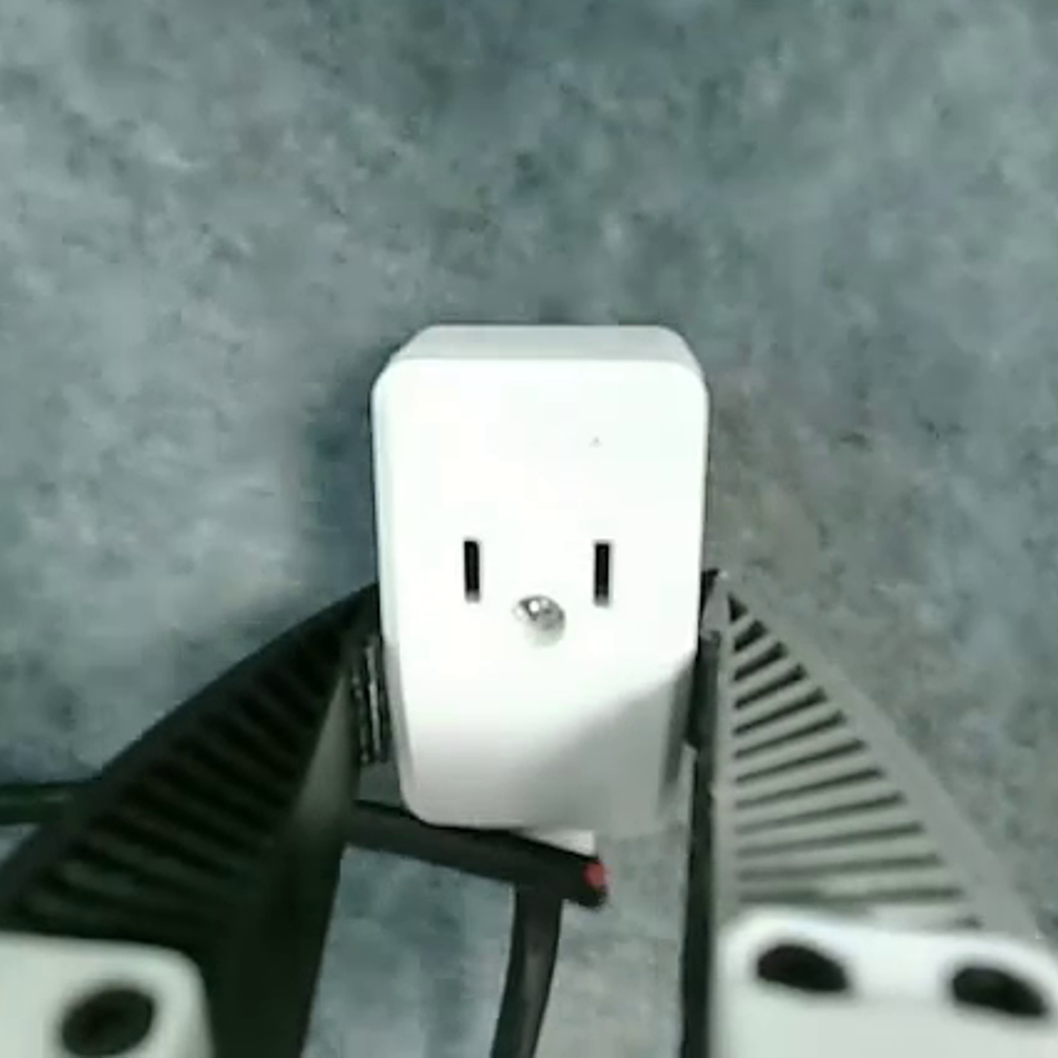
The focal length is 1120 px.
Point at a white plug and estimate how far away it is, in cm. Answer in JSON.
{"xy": [540, 448], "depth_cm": 10.6}
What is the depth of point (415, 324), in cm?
12.3
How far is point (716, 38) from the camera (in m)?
0.110
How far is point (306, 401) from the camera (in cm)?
12.8
